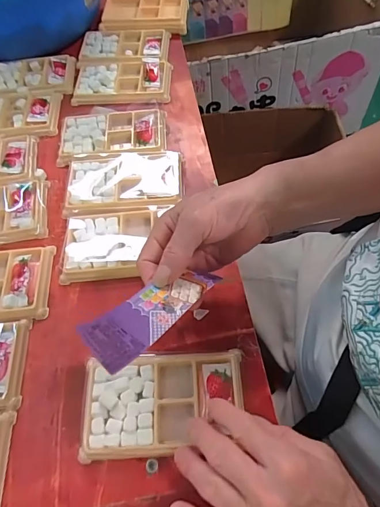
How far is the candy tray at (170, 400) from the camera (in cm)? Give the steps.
Edge pixels: (82, 411), (243, 399)
Real size ≈ 13.8 cm
Apparent size = √((243 − 82)² + (411 − 399)²) = 161 px
Focal length ≈ 380 px
Distance = focal length × real size ÷ apparent size = 380 × 13.8 ÷ 161 = 32.6 cm
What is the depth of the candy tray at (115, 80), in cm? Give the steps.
Edge pixels: (76, 83), (171, 80)
Real size ≈ 13.7 cm
Apparent size = √((171 − 76)² + (83 − 80)²) = 95 px
Distance = focal length × real size ÷ apparent size = 380 × 13.7 ÷ 95 = 54.8 cm
